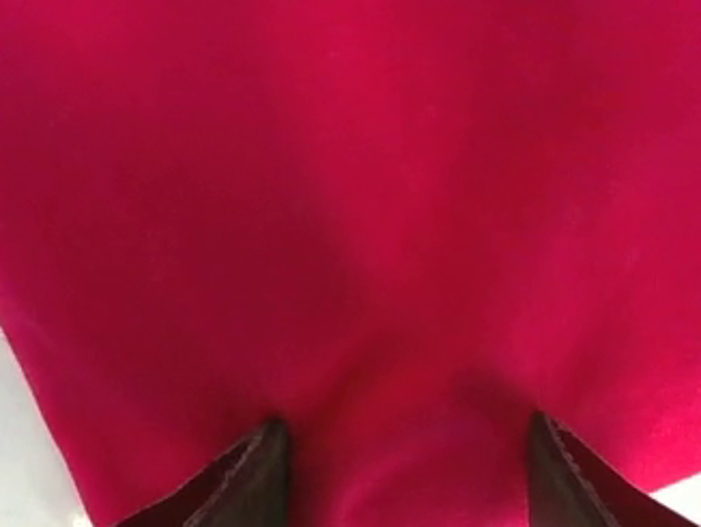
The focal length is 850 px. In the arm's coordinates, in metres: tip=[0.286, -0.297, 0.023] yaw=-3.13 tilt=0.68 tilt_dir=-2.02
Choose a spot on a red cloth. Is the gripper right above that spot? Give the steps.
Red cloth: at (407, 134)
Spot straight below the gripper: (402, 441)
Offset right in the picture ≈ 0.003 m
Offset up in the picture ≈ 0.053 m
Picture right, in the arm's axes = (cos(yaw), sin(yaw)) = (cos(-3.13), sin(-3.13)) = (-1.000, -0.012)
Picture up, in the arm's axes = (-sin(yaw), cos(yaw)) = (0.012, -1.000)
Move = offset right * picture right + offset up * picture up = 0.003 * (-1.000, -0.012) + 0.053 * (0.012, -1.000) = (-0.002, -0.053) m
New position = tip + move = (0.286, -0.297) + (-0.002, -0.053) = (0.284, -0.350) m
Distance to move = sqrt((-0.002)^2 + (-0.053)^2) = 0.053 m
Lined up (within 0.02 m)? 0.053 >= 0.02, so no
